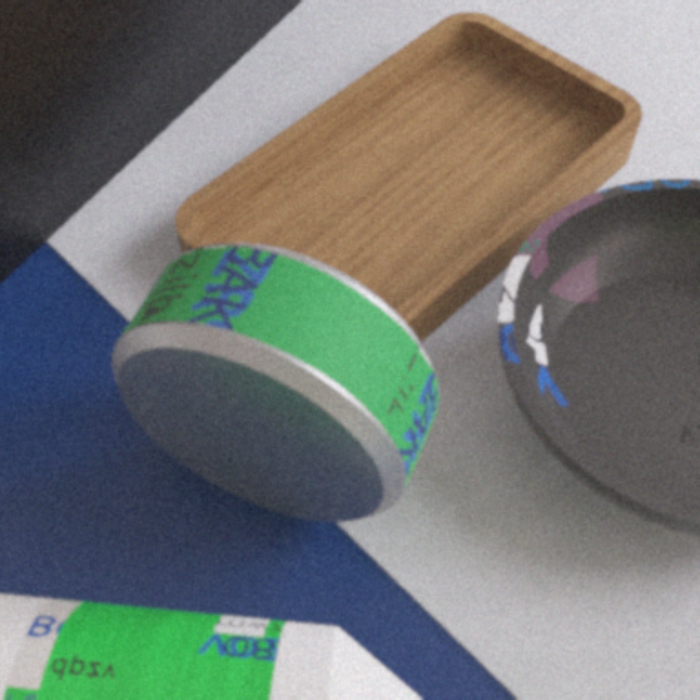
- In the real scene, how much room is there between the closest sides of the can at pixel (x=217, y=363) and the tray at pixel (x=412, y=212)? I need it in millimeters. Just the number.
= 13
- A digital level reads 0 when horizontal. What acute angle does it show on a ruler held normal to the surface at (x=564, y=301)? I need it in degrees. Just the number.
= 49
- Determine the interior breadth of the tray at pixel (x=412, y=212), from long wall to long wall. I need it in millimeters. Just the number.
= 78
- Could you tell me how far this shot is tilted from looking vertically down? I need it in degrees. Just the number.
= 34
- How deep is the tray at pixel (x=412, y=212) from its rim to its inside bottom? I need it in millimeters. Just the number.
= 13
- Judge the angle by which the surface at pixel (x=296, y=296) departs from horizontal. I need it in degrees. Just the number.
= 10
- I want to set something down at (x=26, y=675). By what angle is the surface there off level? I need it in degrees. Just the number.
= 9
